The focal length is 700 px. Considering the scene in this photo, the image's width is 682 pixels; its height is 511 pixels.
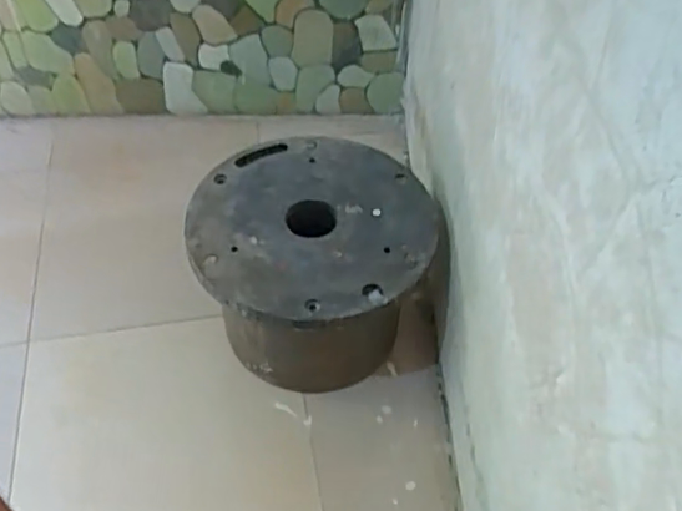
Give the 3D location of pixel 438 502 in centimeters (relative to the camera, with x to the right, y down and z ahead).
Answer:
(18.9, 48.4, 138.1)

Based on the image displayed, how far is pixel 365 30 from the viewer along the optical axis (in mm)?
2010

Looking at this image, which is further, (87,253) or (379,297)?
(87,253)

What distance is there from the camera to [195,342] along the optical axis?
1643 millimetres

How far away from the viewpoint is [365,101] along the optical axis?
218.8 centimetres

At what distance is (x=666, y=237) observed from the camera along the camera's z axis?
0.563 meters

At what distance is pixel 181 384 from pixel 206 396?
6.7 centimetres

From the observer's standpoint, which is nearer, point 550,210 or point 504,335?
point 550,210

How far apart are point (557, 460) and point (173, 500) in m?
1.039

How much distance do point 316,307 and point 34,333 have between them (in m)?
0.778

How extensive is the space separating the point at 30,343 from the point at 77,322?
0.116 meters

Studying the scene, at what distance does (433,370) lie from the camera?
61.08 inches

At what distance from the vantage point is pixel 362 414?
59.63 inches

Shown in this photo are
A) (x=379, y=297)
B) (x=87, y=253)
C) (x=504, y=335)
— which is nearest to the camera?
(x=504, y=335)

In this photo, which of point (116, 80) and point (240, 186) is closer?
point (240, 186)

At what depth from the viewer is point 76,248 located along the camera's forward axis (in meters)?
1.874

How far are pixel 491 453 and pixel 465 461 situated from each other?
5.97 inches

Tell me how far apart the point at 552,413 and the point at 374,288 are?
20.65 inches

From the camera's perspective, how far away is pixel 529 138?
91.3 centimetres

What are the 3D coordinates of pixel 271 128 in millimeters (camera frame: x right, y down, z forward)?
(-221, -400, 2211)

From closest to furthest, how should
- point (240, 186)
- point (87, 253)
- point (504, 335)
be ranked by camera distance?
1. point (504, 335)
2. point (240, 186)
3. point (87, 253)

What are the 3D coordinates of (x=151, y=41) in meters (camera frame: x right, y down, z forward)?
(-0.532, -0.600, 1.949)

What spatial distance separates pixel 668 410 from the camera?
55.0cm
